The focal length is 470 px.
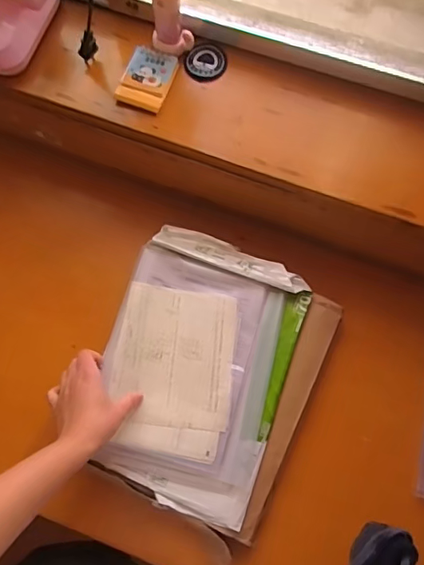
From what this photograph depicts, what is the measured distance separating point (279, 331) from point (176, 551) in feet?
1.050

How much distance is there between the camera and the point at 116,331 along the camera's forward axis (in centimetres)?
63.1

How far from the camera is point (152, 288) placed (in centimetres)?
64.6

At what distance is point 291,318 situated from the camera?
63.8cm

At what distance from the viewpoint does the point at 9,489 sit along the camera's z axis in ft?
1.307

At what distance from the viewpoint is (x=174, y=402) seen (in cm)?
59.7

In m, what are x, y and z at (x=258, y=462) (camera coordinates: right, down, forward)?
(0.058, 0.224, 0.580)

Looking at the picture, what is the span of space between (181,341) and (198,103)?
323mm

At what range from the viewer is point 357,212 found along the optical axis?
2.051ft

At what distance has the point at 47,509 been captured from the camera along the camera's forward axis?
599mm

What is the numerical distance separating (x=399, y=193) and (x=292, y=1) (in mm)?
368

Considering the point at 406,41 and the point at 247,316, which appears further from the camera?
the point at 406,41

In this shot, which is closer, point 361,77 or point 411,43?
point 361,77

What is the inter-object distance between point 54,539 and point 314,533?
42.7cm

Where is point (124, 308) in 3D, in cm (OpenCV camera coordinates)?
(-11.9, 3.6, 63.6)

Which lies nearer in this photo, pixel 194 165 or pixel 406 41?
pixel 194 165

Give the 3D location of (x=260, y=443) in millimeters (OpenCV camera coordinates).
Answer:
(61, 202, 585)

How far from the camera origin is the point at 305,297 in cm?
65.2

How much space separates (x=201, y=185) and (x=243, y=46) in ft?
0.661

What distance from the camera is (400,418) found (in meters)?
0.619

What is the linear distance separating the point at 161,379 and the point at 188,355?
0.153 ft
